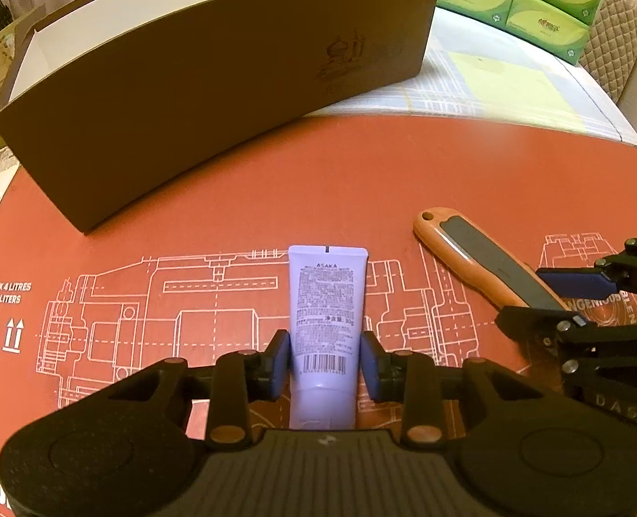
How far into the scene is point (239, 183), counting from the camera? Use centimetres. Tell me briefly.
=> 22.6 cm.
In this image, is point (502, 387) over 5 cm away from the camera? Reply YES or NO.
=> YES.
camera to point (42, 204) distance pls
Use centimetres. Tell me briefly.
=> About 22.2 cm from the camera.
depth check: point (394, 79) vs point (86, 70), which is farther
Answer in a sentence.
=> Point (394, 79), it's more distant.
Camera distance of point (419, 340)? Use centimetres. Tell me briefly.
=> About 17.2 cm.
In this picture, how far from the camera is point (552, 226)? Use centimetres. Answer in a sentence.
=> I'd say 21.0 cm.
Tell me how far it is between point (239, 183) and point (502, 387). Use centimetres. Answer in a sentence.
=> They're about 20.2 cm apart.
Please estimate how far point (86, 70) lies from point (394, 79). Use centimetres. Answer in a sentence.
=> My estimate is 25.7 cm.
